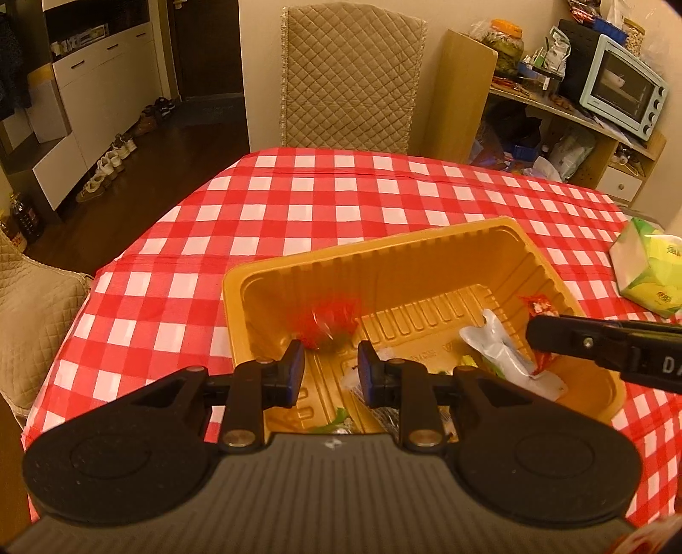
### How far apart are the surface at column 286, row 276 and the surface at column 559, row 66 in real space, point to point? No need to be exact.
1.19 metres

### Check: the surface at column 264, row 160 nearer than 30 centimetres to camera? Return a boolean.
false

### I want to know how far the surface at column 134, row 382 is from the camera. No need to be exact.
0.22 metres

